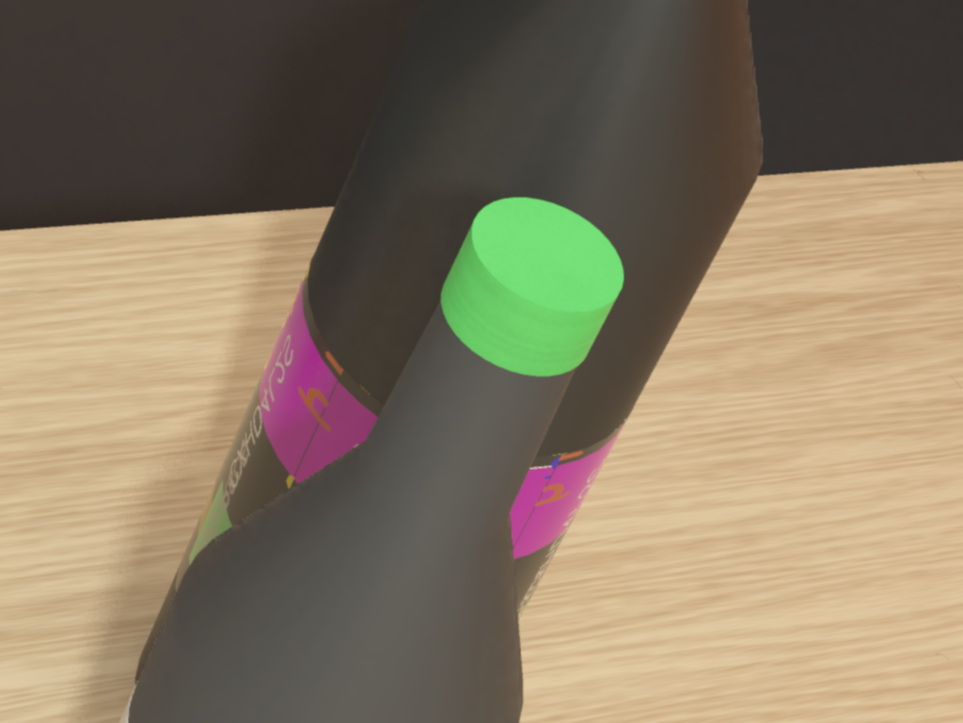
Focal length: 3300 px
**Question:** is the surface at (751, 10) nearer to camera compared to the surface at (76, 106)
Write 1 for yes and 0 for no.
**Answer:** 0

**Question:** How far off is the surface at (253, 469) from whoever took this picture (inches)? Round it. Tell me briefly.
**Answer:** Estimated at 33 inches.

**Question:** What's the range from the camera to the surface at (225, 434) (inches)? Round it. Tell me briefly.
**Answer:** Depth: 39 inches.

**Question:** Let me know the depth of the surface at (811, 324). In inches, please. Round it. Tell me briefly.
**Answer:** About 44 inches.

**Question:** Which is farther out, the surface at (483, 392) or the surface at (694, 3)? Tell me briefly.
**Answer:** Probably the surface at (694, 3).

